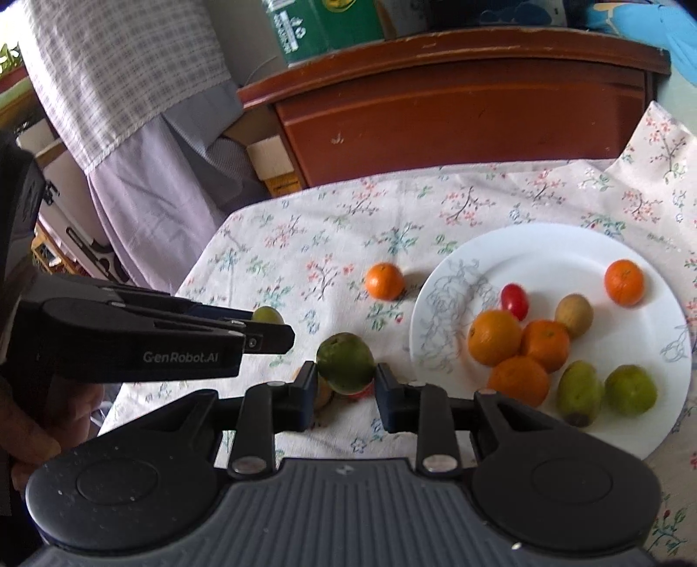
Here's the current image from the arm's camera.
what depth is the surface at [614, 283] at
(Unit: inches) 6.4 inches
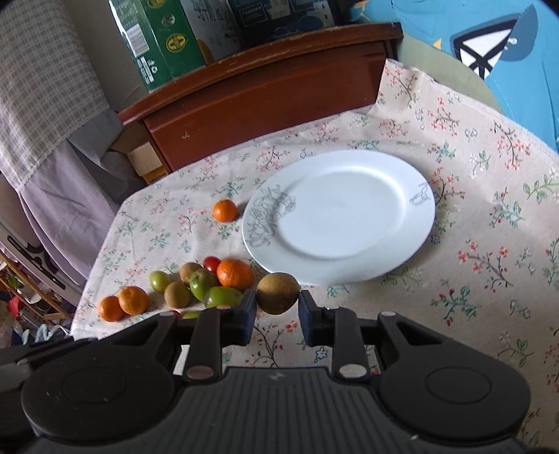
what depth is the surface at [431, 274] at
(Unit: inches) 7.3 inches
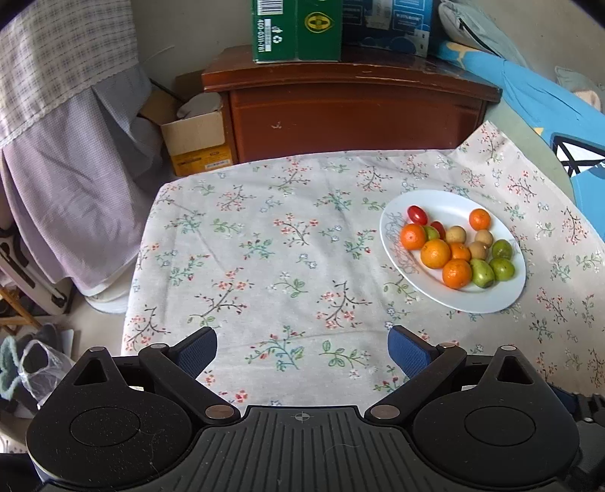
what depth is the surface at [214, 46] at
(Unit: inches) 22.0 inches
